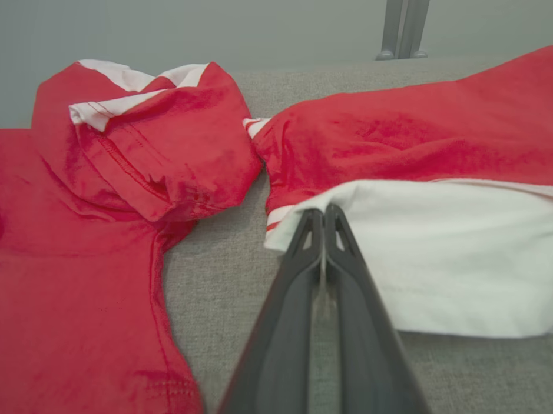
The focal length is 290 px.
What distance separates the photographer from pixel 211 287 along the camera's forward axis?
0.492 ft

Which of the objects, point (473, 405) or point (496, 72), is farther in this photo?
point (496, 72)

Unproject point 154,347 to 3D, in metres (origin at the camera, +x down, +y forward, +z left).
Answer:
(0.060, 0.131, 0.052)

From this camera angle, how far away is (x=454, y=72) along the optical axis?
0.246 metres

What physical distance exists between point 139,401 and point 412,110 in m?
0.202

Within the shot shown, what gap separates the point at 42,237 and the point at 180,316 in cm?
10.5

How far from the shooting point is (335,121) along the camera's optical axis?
6.57 inches

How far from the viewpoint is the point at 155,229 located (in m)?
0.160

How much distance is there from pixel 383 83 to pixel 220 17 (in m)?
0.423

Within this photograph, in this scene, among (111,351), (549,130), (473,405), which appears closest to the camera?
(473,405)

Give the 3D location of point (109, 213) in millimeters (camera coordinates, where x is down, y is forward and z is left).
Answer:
(4, 184, 99)

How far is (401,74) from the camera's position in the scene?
0.839ft

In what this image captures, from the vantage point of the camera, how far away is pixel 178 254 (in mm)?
164

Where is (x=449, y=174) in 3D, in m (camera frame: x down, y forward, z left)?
(-0.018, 0.144, -0.093)

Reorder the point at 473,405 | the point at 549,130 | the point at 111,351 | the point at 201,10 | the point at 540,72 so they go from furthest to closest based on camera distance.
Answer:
the point at 201,10 → the point at 540,72 → the point at 549,130 → the point at 111,351 → the point at 473,405

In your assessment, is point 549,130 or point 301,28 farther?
point 301,28

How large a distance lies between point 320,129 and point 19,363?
7.14 inches

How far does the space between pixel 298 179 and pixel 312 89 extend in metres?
0.132

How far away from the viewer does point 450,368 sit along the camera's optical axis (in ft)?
0.360

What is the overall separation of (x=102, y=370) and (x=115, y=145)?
0.144 meters

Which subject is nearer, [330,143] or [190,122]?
[330,143]

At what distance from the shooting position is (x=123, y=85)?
27.3 cm

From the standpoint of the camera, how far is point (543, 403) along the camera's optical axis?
0.316 ft
